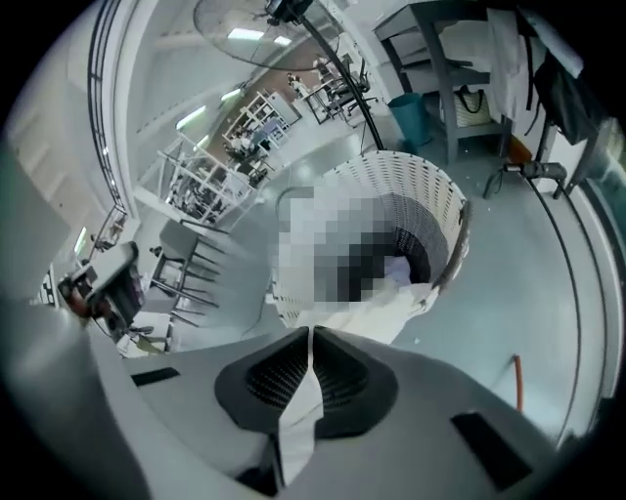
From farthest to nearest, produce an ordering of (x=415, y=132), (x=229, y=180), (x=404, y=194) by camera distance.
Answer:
(x=229, y=180)
(x=415, y=132)
(x=404, y=194)

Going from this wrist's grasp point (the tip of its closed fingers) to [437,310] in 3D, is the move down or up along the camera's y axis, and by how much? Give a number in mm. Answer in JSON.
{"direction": "down", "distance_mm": 130}

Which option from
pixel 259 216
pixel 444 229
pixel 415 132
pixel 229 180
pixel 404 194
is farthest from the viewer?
pixel 229 180

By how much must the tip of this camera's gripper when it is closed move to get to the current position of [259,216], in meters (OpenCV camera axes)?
(-0.605, -0.507, 1.526)

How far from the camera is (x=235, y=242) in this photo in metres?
1.77

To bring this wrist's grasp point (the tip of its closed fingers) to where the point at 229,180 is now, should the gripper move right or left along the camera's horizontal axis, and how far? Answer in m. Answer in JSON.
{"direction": "left", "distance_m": 1.759}

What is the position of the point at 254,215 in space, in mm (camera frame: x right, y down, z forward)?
(-717, -499, 1737)

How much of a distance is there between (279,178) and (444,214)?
202.7 centimetres

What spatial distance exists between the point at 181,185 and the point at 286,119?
5114mm

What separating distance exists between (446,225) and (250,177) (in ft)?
12.45

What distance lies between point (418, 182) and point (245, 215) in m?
2.17

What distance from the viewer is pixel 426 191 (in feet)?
0.84

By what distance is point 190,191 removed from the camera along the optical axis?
229.6cm

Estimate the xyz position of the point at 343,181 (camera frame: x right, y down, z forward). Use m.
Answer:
(0.086, -0.204, 0.377)

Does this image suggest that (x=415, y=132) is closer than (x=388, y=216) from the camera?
No

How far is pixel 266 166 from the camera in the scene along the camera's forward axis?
130.18 inches

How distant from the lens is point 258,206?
1.80 m

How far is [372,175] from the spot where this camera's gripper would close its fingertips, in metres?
0.40

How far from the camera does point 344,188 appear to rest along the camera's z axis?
0.39 m

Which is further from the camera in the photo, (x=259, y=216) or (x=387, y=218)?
(x=259, y=216)

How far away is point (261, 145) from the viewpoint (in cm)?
407.7

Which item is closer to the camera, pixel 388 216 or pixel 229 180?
pixel 388 216

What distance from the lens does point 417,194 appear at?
0.973 feet

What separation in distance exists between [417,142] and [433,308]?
937mm

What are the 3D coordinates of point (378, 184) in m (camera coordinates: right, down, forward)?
(0.182, -0.198, 0.366)

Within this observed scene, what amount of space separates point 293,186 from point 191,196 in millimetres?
2482

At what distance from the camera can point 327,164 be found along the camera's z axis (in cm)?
122.9
